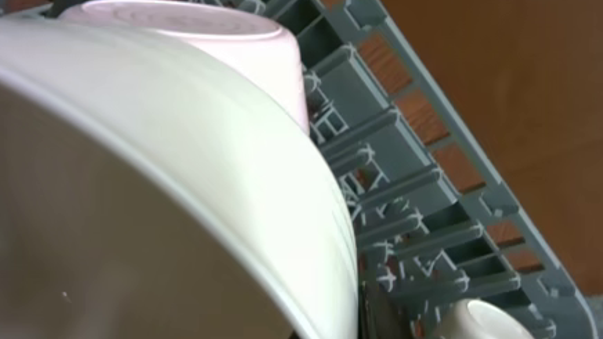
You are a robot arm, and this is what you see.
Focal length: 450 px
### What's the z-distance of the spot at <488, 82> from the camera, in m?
Around 0.51 m.

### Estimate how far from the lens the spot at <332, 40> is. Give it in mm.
Roughly 342 mm from the viewpoint.

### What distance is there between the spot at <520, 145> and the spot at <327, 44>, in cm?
Close to 32 cm.

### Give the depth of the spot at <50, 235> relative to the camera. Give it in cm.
The camera is 14 cm from the spot at <50, 235>.

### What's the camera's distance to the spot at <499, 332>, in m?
About 0.24 m from the camera.

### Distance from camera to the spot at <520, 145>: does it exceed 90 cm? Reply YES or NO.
NO

